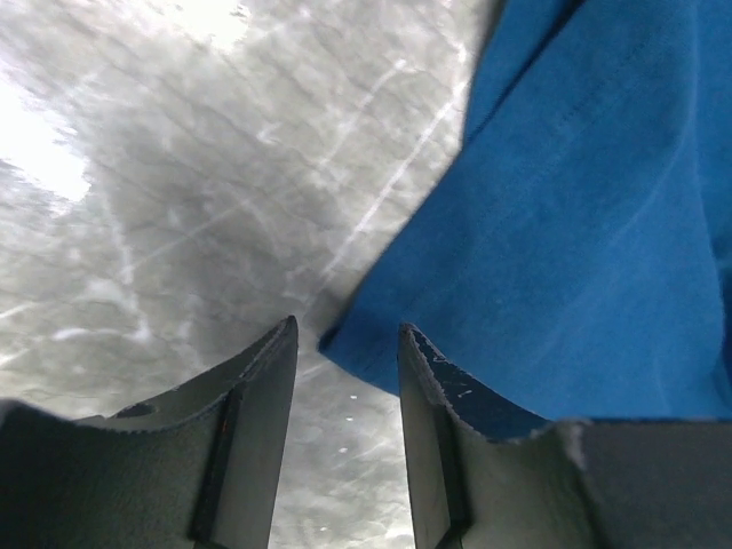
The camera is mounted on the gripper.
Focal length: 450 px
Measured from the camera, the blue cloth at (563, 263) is 170 millimeters away.
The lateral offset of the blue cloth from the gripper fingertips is 81 millimeters right.
